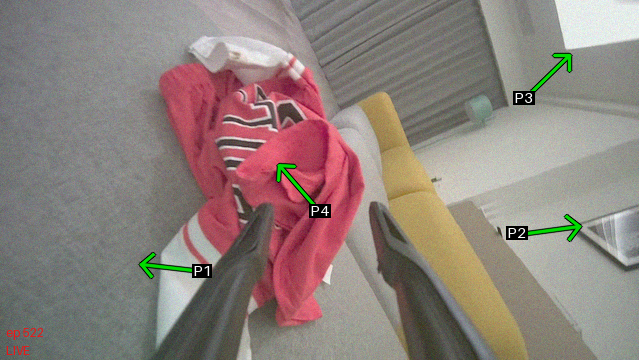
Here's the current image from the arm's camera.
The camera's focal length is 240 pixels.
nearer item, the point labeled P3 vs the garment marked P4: The garment marked P4
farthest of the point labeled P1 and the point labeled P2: The point labeled P2
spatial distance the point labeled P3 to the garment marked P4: 3.490 meters
